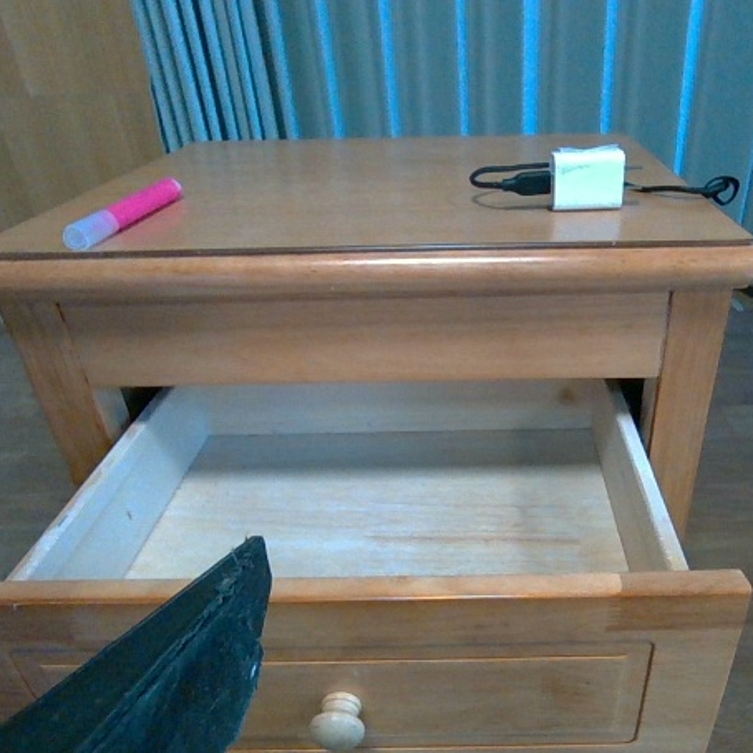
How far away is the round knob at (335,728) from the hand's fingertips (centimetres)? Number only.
24.1
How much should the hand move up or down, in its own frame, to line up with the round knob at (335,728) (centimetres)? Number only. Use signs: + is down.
20.4
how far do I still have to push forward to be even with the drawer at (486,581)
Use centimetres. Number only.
13.4
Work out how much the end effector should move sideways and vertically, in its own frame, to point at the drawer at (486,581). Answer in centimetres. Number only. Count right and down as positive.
-0.3, 13.9
